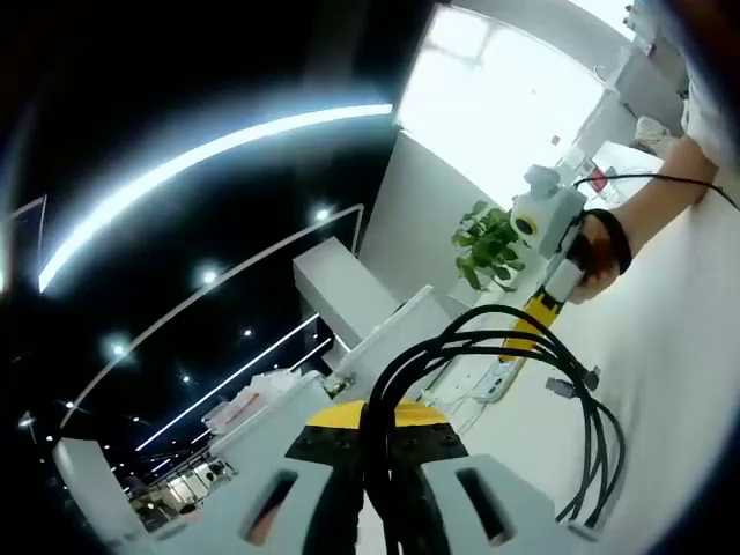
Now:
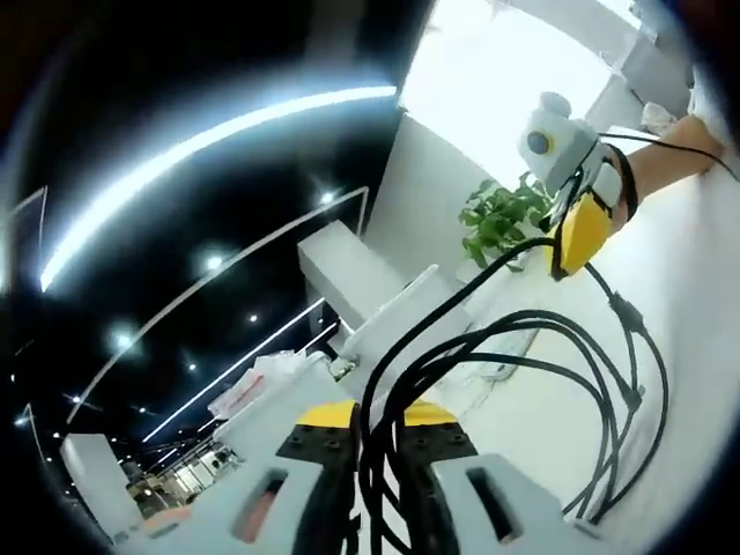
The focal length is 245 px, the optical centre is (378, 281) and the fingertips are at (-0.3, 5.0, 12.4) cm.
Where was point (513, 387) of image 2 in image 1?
[503, 409]
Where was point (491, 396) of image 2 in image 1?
[482, 417]
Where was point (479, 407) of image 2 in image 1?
[470, 427]
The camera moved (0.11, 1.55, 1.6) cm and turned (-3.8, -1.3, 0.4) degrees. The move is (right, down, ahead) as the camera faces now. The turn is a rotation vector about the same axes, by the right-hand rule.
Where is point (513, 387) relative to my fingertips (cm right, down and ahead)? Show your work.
Match in image 1: (503, 409)
Lens distortion: too large to triangulate
Depth: about 27.0 cm
Right of the camera: about 18.2 cm
Down from the camera: about 14.3 cm
Offset = (right, down, depth) - fingertips = (18.2, 14.3, 27.0) - (-0.3, 5.0, 12.4) = (18.5, 9.3, 14.6) cm
Between the fingers? no
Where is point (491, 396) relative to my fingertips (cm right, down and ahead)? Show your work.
Match in image 1: (482, 417)
Lens distortion: too large to triangulate
Depth: about 30.0 cm
Right of the camera: about 16.5 cm
Down from the camera: about 16.6 cm
Offset = (right, down, depth) - fingertips = (16.5, 16.6, 30.0) - (-0.3, 5.0, 12.4) = (16.8, 11.6, 17.6) cm
Between the fingers? no
